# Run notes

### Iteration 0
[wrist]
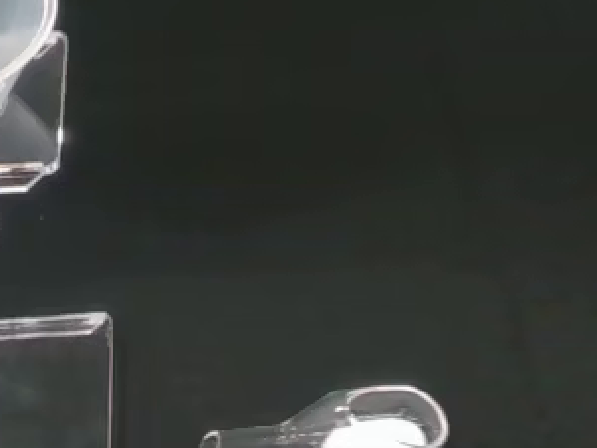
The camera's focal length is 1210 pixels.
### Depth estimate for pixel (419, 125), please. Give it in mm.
688mm from the camera.

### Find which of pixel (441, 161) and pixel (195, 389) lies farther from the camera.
Looks like pixel (441, 161).


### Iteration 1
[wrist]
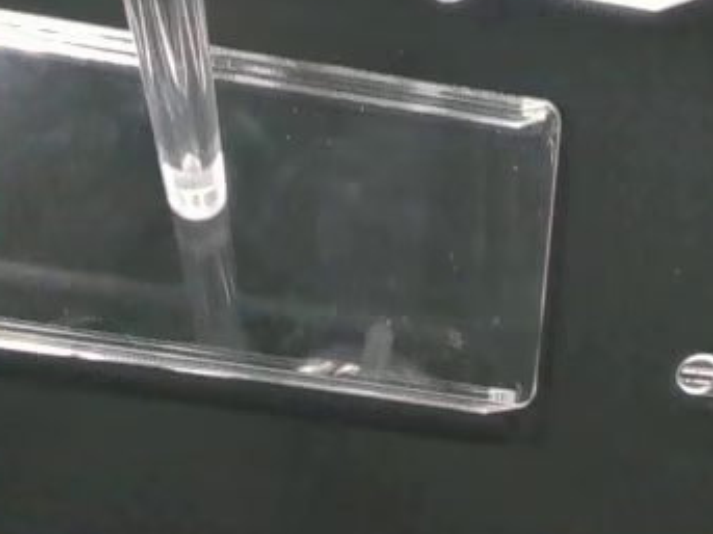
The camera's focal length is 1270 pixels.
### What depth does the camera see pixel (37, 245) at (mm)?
354mm from the camera.


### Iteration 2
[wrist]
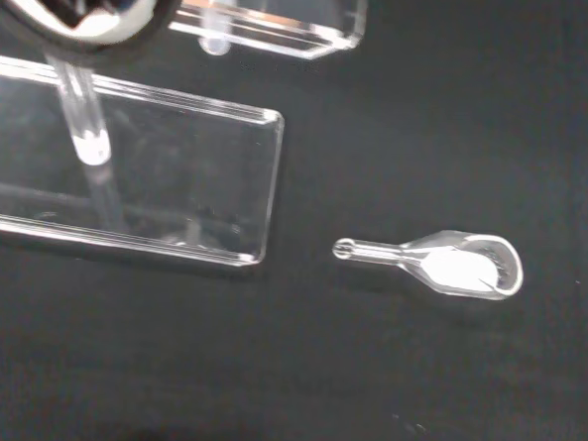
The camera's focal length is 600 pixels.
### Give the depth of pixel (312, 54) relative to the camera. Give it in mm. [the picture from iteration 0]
Maybe 731mm.

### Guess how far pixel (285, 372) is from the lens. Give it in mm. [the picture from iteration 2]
About 314mm from the camera.

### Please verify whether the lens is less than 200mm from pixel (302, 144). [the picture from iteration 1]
no

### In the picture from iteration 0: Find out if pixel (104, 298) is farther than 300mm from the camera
yes

